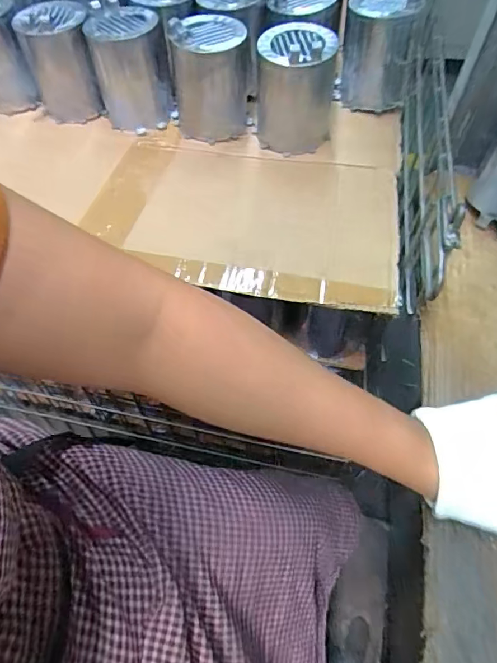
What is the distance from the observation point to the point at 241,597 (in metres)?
0.465

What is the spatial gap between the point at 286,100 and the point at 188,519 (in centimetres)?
46.3

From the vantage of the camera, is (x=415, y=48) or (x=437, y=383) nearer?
(x=437, y=383)

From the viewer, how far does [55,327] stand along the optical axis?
0.239 meters

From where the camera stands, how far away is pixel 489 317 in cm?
40.9

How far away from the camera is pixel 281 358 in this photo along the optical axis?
290 mm

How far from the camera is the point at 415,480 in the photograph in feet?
1.016

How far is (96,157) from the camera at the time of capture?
0.554 m

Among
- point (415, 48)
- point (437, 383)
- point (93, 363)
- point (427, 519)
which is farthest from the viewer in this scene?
point (415, 48)

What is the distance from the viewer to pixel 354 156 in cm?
54.6

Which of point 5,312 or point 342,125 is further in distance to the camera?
point 342,125

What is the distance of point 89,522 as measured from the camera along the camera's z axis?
0.410m

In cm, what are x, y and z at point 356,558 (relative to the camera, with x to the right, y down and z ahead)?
(21.8, 46.0, 93.6)

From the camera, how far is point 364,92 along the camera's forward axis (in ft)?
1.849

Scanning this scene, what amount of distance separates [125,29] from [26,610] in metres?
0.583

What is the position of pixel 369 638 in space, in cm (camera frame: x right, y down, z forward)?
(22.3, 56.9, 86.4)

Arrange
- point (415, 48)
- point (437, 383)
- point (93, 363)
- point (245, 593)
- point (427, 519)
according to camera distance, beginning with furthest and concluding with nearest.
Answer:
1. point (415, 48)
2. point (245, 593)
3. point (437, 383)
4. point (427, 519)
5. point (93, 363)

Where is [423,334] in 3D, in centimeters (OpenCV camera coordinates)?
(15.4, 0.2, 40.1)

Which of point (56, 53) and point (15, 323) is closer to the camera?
point (15, 323)

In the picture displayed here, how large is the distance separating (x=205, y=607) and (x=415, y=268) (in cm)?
37.9

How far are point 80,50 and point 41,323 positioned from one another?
466mm

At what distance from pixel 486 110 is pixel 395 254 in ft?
0.548

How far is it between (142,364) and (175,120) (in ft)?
1.500
